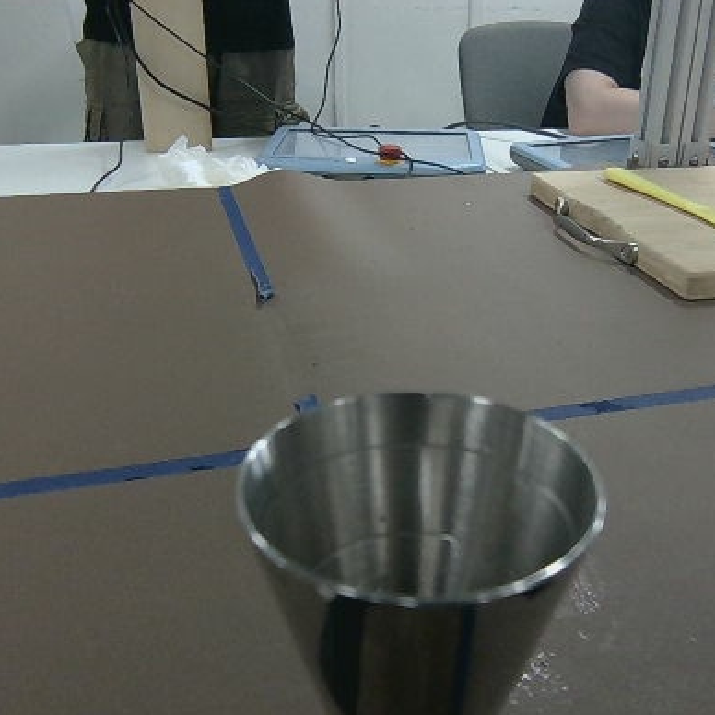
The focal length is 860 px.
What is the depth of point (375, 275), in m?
0.517
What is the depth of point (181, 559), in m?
0.276
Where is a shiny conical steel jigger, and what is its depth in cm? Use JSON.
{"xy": [422, 526], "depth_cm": 13.8}
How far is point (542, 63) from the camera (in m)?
1.930
